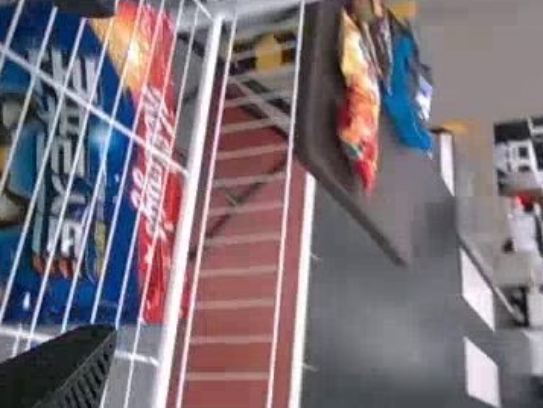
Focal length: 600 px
Question: Estimate the camera's range to the spot at x=346, y=396. Answer in a sentence.
Answer: I'd estimate 3.09 meters.

Question: In the actual world, the dark table at x=385, y=195 is how far from the spot at x=346, y=396? Tell me briefly.
Answer: Roughly 1.81 meters.

Question: Between the dark table at x=385, y=195 and the spot at x=158, y=181, which is at greater depth? Answer in a sentence.
Answer: It's the dark table at x=385, y=195.

Question: Between the spot at x=73, y=102 and the spot at x=165, y=346, how far is it? Tell me briefly.
Answer: Estimated: 0.21 meters.

Question: How far away from the viewer does the spot at x=441, y=395 sit? Answer in a sentence.
Answer: Its depth is about 4.54 meters.

